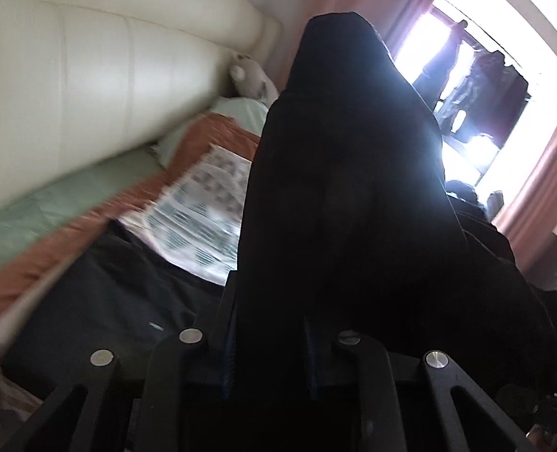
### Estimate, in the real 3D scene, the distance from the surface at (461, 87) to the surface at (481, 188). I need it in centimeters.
In the real scene, the surface at (461, 87) and the surface at (481, 188) are separated by 99.0 cm, point to point.

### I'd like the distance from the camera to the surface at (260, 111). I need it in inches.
From the viewpoint of this photo, the surface at (260, 111) is 43.5 in away.

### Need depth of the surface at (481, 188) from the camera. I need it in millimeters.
The camera is separated from the surface at (481, 188) by 2308 mm.

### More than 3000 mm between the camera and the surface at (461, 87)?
Nope.

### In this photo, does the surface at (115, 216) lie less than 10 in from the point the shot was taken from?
Nope.

